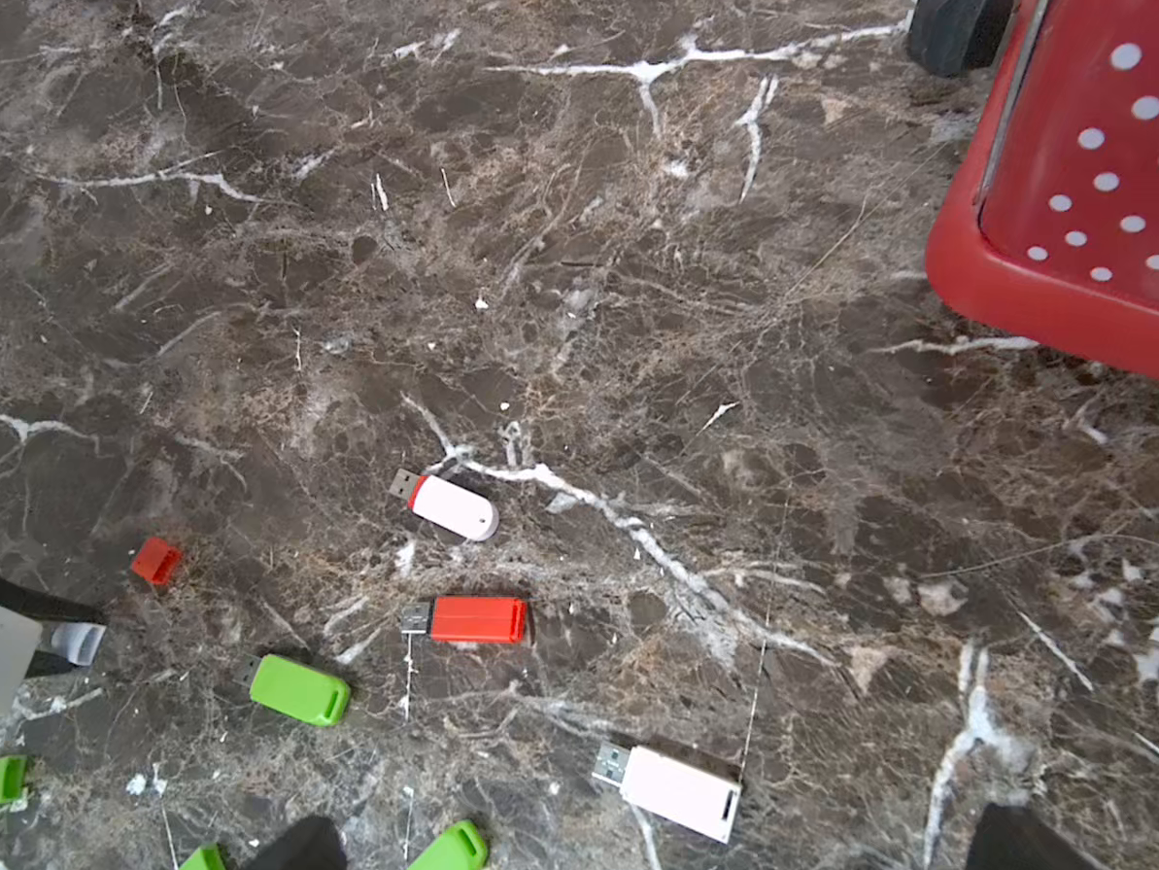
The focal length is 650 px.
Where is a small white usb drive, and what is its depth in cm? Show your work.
Location: (674, 789)
Edge pixels: (597, 757), (735, 815)
Span in pixels = sqrt((735 - 597)**2 + (815 - 757)**2) = 150 px
Actual span ~ 5.3 cm
Depth = focal length * actual span / span in pixels = 650 * 5.3 / 150 = 23.0 cm
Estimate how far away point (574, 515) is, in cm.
28.1
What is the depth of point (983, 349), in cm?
26.5
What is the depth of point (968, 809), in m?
0.217
